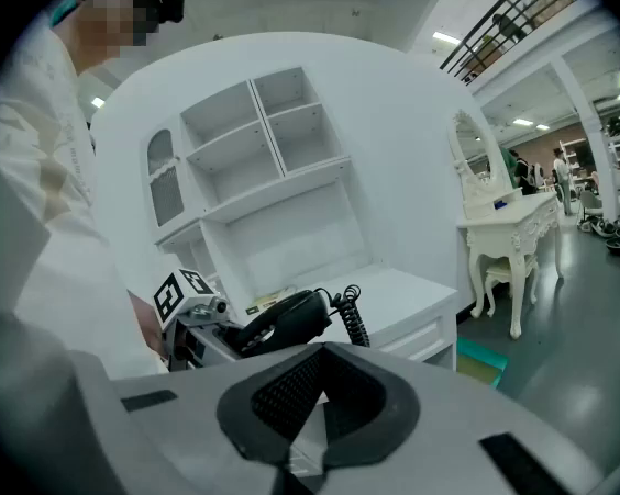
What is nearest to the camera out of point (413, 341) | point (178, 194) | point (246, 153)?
point (413, 341)

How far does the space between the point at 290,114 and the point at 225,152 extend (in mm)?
354

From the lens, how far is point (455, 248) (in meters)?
0.88

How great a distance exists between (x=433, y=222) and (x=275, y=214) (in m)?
0.94

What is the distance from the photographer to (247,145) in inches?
29.31

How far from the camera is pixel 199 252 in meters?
0.84

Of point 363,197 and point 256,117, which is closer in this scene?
point 363,197

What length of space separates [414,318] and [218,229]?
2.720 ft

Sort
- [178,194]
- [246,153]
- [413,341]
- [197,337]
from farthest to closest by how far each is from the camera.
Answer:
[246,153] → [178,194] → [413,341] → [197,337]

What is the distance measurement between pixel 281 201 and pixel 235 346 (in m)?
0.77

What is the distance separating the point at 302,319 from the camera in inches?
6.87

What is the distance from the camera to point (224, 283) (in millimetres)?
636

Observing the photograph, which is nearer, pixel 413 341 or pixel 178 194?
pixel 413 341

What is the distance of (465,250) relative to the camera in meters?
0.88

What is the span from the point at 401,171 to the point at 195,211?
107.5 centimetres

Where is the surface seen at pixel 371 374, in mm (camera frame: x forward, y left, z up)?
(59, -26, -57)

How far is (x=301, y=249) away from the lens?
873mm

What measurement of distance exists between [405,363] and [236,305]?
0.71 m

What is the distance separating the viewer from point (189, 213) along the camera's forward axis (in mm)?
620

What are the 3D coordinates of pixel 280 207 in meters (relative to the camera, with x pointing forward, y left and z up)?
(0.863, 0.154, 0.207)

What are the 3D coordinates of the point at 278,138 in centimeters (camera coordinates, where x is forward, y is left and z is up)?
(78.1, 17.0, 56.2)

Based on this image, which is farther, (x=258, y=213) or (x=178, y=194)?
(x=258, y=213)

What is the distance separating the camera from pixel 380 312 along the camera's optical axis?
1.234 feet
